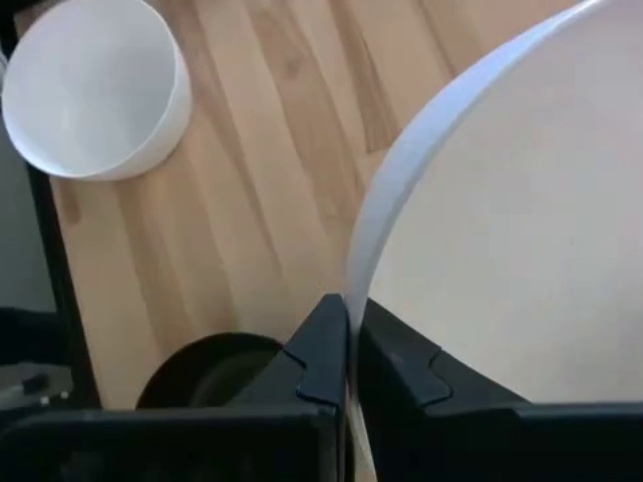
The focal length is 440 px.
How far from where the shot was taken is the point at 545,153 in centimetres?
12.2

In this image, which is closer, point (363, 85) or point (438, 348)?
point (438, 348)

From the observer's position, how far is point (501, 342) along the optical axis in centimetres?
14.2

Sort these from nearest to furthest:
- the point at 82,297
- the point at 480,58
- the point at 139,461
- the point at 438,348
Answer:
the point at 139,461
the point at 438,348
the point at 480,58
the point at 82,297

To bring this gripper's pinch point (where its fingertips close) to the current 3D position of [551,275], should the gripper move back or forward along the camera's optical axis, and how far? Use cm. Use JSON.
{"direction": "forward", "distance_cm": 3.1}

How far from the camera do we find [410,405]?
65mm

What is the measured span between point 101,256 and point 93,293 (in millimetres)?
35

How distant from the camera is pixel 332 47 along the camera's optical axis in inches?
14.90

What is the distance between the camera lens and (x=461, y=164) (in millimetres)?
115

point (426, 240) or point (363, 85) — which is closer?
point (426, 240)

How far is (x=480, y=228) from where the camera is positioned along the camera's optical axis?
0.126m

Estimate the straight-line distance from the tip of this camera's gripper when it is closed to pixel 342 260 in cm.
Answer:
24.5

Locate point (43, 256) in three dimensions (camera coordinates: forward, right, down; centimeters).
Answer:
(43.5, -28.2, 1.6)

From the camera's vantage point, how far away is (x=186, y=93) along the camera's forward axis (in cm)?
37.0

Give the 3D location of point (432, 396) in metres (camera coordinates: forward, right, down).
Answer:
(0.061, 0.016, 0.022)

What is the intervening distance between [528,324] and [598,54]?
0.082 meters

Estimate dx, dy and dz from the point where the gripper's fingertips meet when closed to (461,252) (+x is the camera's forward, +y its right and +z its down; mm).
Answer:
(18, 32, -15)

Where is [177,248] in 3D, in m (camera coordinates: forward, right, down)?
(0.381, -0.127, 0.006)

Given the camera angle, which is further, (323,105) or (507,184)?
(323,105)

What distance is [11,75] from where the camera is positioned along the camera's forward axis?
0.363 m

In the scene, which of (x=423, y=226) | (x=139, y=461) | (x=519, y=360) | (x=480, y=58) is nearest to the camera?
(x=139, y=461)

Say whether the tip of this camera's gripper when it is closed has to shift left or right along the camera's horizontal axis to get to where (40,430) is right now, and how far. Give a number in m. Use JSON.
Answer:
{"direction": "left", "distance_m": 0.031}

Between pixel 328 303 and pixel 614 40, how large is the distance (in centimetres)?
9.6

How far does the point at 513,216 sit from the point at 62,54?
0.408 metres

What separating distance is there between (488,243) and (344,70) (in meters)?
0.287

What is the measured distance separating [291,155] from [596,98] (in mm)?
277

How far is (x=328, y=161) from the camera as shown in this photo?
36.7 centimetres
